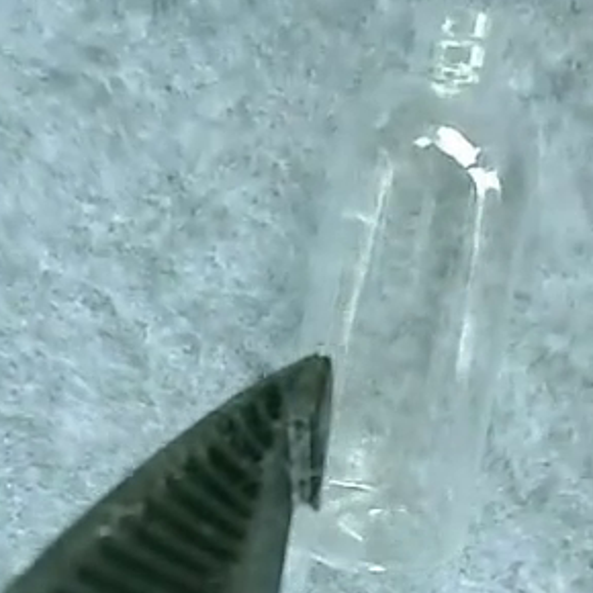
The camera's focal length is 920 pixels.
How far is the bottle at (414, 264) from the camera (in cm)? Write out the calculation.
True size ~ 13.0 cm
Endpoints: (364, 570), (456, 15)
Size in pixels = sqrt((456 - 364)**2 + (570 - 15)**2) = 563 px
Distance from the camera = focal length * true size / size in pixels = 920 * 13.0 / 563 = 21.2 cm
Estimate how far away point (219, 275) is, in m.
0.204
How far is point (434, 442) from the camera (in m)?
0.216
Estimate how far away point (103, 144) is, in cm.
19.7
